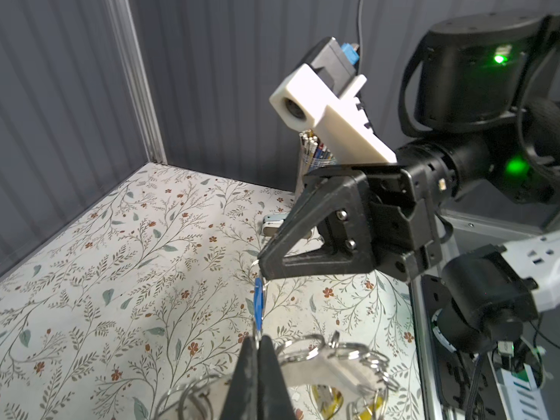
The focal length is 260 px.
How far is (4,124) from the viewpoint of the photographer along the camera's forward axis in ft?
1.34

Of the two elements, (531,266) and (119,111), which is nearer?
(531,266)

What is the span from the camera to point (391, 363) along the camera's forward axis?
390 millimetres

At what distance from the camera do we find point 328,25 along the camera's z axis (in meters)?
0.49

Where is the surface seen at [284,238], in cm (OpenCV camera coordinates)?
(0.2, 1.8, 17.4)

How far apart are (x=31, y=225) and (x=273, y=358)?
2.150ft

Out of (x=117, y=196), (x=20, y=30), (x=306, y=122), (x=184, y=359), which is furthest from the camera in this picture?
(x=117, y=196)

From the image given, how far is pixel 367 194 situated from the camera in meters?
0.18

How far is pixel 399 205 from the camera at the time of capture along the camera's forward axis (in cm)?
17.1

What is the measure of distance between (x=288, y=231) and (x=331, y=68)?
10.2 cm

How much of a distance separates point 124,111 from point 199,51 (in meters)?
0.26

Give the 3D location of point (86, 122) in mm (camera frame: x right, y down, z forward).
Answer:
(-452, -191, 556)

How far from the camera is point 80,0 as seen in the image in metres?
0.49

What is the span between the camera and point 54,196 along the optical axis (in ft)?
1.70

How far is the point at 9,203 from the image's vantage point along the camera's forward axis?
443 mm

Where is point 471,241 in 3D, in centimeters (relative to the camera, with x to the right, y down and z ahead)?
(39.8, 6.1, 58.5)

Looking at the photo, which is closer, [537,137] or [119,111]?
[537,137]

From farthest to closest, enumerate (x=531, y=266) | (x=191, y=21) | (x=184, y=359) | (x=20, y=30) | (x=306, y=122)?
(x=191, y=21) > (x=20, y=30) > (x=184, y=359) > (x=531, y=266) > (x=306, y=122)

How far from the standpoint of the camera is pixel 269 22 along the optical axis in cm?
51.2

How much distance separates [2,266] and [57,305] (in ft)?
0.58

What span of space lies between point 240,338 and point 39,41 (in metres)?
0.62

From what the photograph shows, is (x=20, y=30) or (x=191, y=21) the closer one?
(x=20, y=30)

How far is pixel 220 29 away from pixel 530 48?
0.54 m
